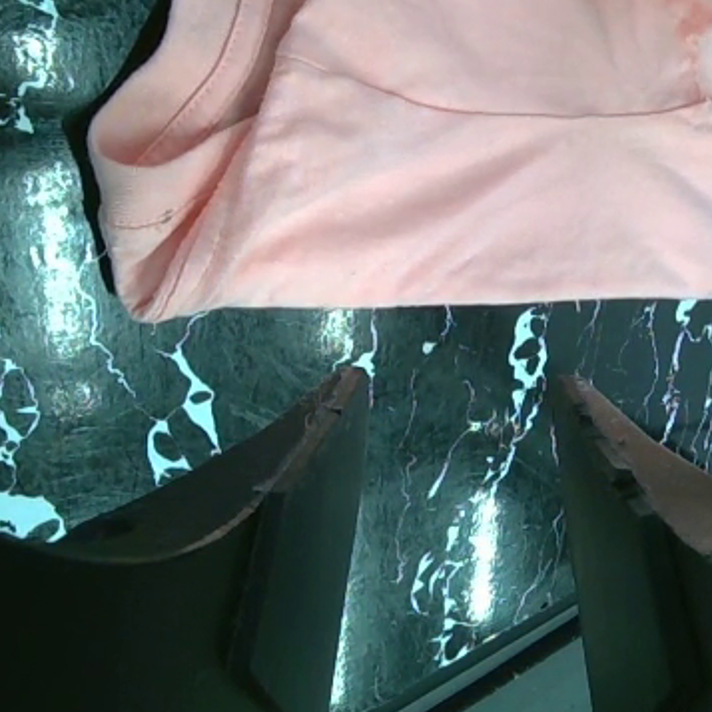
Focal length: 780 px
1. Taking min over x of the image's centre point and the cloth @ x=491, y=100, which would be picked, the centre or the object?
The centre.
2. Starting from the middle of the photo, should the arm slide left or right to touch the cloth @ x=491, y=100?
Right.
